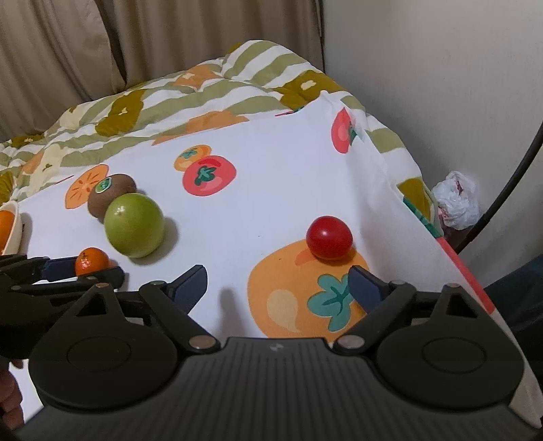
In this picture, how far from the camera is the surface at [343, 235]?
172 millimetres
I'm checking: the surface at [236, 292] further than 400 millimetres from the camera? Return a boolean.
false
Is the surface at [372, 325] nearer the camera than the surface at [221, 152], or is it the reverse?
the surface at [372, 325]
